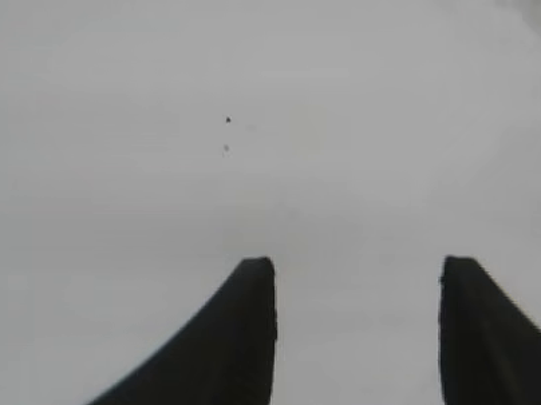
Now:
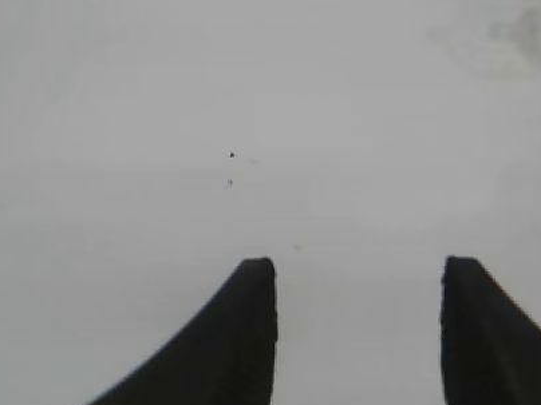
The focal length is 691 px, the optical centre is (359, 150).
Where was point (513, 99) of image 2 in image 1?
[516, 69]
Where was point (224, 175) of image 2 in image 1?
[222, 138]
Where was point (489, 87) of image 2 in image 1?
[492, 56]
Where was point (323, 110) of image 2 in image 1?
[323, 74]
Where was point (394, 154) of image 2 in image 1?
[394, 122]
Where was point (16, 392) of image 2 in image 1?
[15, 349]
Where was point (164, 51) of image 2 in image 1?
[162, 7]
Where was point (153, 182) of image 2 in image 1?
[151, 143]
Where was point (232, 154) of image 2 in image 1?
[231, 117]
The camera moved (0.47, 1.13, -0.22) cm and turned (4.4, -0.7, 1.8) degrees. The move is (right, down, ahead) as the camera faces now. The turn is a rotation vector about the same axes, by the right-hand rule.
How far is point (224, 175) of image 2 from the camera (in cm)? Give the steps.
Same point in image 1: (222, 138)
Lens distortion: small
Corrected for the turn = (222, 138) rotated by (-4.4, 0.7, -1.8) degrees = (231, 195)
Shift in y = 195 - 175 = 20 px
Pixels from centre = 195 - 150 = 45 px
Depth = (focal length × move down - pixels from centre × move ahead) / shift = (691 × 1.13 - 45 × (-0.22)) / 20 = (780.83 - (-9.9)) / 20 = 790.73 / 20 = 39.5 cm
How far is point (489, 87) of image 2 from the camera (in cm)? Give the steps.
Same point in image 1: (492, 56)
Lens distortion: small
Corrected for the turn = (492, 56) rotated by (-4.4, 0.7, -1.8) degrees = (498, 105)
Shift in y = 105 - 87 = 18 px
Pixels from centre = 105 - 150 = -45 px
Depth = (focal length × move down - pixels from centre × move ahead) / shift = (691 × 1.13 - (-45) × (-0.22)) / 18 = (780.83 - 9.9) / 18 = 770.93 / 18 = 42.8 cm
